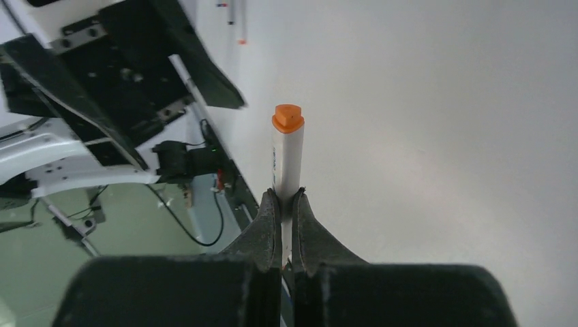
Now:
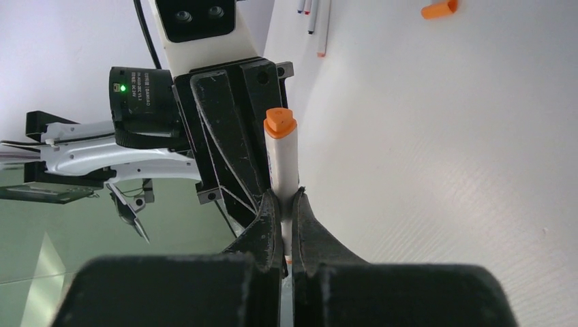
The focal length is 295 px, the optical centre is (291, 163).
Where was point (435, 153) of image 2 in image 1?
[340, 110]
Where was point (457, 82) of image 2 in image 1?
[346, 42]
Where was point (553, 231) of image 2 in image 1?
[428, 152]
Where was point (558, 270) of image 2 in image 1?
[436, 183]
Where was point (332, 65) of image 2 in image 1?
[252, 50]
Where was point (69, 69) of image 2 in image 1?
out of view
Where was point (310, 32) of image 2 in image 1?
[230, 22]
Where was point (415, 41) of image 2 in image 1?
[311, 12]
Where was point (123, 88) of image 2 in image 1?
moved
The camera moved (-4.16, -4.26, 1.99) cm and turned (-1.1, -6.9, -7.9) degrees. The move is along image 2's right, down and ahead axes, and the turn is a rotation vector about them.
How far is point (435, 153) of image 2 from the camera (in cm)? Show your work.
Match in image 1: (340, 110)
Lens distortion: small
With the camera's turn undone = (340, 110) rotated by (1.1, 6.9, 7.9) degrees = (385, 112)
Disparity in x = 385 - 435 = -50 px
Pixels from centre = 385 - 291 = 94 px
Depth = (focal length * move right - pixels from centre * move ahead) / disparity = (295 * (-4.16) - 94 * 1.99) / (-50) = (-1227.2 - 187.06) / (-50) = -1414.26 / (-50) = 28.3 cm
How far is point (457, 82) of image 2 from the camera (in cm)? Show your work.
Match in image 1: (346, 42)
Lens distortion: small
With the camera's turn undone = (346, 42) rotated by (1.1, 6.9, 7.9) degrees = (402, 43)
Disparity in x = 402 - 457 = -55 px
Pixels from centre = 402 - 291 = 111 px
Depth = (focal length * move right - pixels from centre * move ahead) / disparity = (295 * (-4.16) - 111 * 1.99) / (-55) = (-1227.2 - 220.89) / (-55) = -1448.09 / (-55) = 26.3 cm
